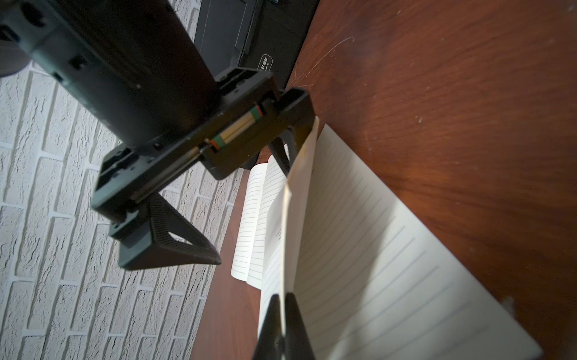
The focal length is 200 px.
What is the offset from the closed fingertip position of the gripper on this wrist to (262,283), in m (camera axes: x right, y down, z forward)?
(-0.029, 0.070, 0.171)

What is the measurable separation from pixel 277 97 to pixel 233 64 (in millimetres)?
306

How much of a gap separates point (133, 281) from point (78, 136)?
40.8 centimetres

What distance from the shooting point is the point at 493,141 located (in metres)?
0.09

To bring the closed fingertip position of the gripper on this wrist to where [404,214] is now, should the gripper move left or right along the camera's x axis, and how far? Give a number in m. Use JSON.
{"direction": "right", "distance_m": 0.067}

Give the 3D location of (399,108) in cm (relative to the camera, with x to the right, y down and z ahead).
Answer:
(8.0, -5.0, 13.9)

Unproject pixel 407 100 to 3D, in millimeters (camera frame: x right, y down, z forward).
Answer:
(82, -53, 135)

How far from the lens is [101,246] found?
0.57 m

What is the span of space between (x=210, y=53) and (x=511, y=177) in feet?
1.34

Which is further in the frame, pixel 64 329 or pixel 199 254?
pixel 64 329

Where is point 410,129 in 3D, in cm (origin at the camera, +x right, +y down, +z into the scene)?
(7.9, -3.3, 12.7)

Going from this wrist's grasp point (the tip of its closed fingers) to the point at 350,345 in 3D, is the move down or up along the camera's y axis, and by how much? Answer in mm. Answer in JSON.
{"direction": "down", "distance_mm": 41}

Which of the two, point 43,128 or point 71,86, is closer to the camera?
point 71,86

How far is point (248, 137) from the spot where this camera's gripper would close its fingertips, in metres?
0.08

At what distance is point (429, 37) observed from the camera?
0.432ft

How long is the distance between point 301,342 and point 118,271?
74.7cm

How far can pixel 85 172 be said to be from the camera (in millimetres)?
536

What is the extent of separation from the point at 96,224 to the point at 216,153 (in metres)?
0.68

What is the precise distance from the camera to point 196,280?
2.195 feet

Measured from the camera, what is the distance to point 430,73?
124 mm

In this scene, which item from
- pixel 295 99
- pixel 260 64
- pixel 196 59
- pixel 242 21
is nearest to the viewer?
pixel 196 59

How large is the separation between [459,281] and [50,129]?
2.592 feet

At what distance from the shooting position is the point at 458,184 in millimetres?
95

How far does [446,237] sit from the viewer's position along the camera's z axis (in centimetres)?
9.4

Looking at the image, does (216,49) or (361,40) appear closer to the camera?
(361,40)

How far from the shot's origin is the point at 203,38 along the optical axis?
34.2 centimetres

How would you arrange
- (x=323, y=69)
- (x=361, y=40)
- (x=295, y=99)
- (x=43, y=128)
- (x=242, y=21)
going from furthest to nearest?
(x=43, y=128)
(x=242, y=21)
(x=323, y=69)
(x=361, y=40)
(x=295, y=99)
